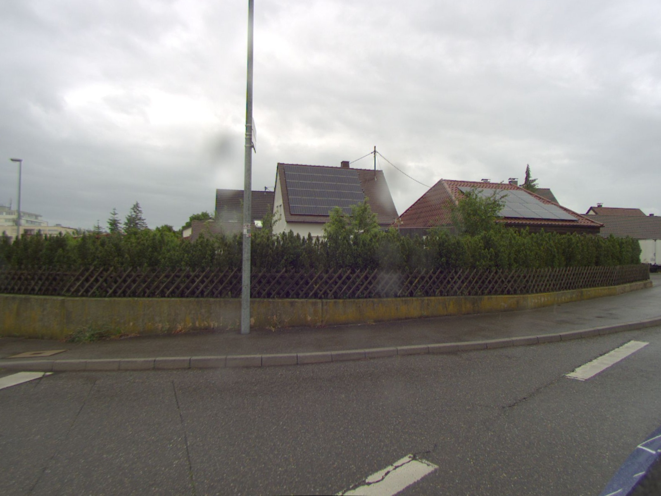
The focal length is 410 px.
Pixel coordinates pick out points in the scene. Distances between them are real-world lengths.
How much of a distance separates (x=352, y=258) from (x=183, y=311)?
3442mm

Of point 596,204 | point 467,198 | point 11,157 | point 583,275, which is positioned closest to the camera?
point 583,275

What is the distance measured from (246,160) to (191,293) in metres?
2.74

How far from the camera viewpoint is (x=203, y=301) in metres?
7.83

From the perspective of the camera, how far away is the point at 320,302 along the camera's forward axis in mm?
7865

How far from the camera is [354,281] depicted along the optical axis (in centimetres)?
835

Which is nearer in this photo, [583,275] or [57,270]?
[57,270]

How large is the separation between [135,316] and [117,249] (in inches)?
55.0

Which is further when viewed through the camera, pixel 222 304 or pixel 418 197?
pixel 418 197

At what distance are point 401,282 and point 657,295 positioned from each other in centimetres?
850

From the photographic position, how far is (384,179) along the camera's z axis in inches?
1395

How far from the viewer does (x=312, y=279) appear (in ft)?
26.4

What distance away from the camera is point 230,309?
7.81m

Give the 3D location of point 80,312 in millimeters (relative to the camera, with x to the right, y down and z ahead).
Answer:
(-4797, 1196, 7786)

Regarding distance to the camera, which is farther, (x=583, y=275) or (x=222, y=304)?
(x=583, y=275)

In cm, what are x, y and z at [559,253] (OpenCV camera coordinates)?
(603, 15, 1096)

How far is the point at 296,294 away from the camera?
7936 mm

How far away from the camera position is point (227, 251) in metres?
8.37

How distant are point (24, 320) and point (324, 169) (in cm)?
2787

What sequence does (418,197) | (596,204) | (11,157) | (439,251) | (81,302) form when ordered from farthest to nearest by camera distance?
(596,204), (11,157), (418,197), (439,251), (81,302)

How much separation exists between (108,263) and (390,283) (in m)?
5.62

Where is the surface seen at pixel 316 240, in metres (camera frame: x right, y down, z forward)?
(-0.30, -0.16, 8.43)

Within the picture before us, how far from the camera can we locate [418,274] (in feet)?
28.5
